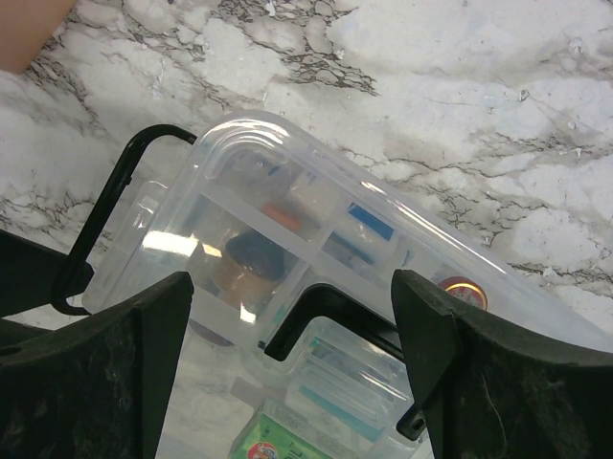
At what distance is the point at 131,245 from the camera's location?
0.507ft

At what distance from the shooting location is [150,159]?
0.900ft

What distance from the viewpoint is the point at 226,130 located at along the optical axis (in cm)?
14.2

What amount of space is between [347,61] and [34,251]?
216 mm

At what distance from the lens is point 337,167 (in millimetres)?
143

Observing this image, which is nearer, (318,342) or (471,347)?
(471,347)

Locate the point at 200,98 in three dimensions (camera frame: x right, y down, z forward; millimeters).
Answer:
(-76, -93, 265)

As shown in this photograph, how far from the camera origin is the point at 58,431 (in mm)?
68

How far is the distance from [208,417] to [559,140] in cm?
35.1

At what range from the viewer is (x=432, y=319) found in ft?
0.339

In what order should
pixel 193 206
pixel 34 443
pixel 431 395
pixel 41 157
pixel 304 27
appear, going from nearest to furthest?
1. pixel 34 443
2. pixel 431 395
3. pixel 193 206
4. pixel 304 27
5. pixel 41 157

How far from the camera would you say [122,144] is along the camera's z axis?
273 mm

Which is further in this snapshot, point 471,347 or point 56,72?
point 56,72

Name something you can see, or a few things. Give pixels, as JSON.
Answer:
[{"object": "clear lid", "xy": [316, 182]}]

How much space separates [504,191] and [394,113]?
10.0cm

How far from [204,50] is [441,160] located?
0.601 ft

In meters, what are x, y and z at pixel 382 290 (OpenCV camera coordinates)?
(0.030, 0.024, 0.154)

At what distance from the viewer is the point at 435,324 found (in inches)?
3.98
